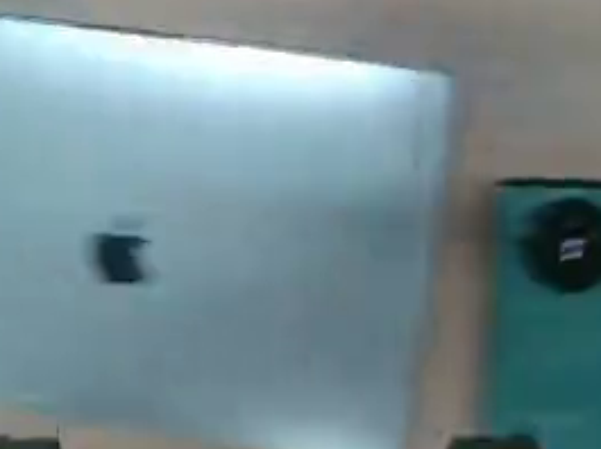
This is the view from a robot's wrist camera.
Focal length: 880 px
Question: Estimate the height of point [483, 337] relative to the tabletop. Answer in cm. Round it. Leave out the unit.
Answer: 0

